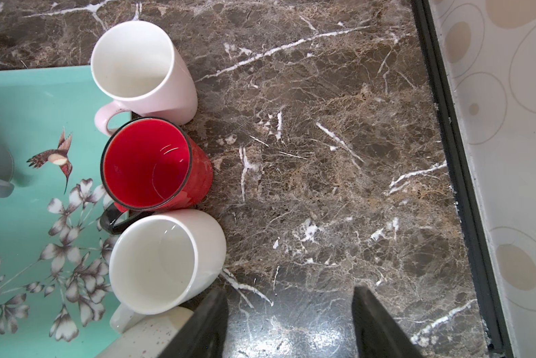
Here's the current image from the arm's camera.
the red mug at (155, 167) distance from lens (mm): 287
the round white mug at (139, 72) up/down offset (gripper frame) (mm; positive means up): 65
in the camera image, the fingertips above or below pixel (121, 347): above
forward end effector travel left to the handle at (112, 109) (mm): 168
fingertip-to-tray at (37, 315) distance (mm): 363
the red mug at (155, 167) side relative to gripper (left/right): left
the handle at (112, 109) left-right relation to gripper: left
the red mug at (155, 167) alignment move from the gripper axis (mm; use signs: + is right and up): (-170, -37)
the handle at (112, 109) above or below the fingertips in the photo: above
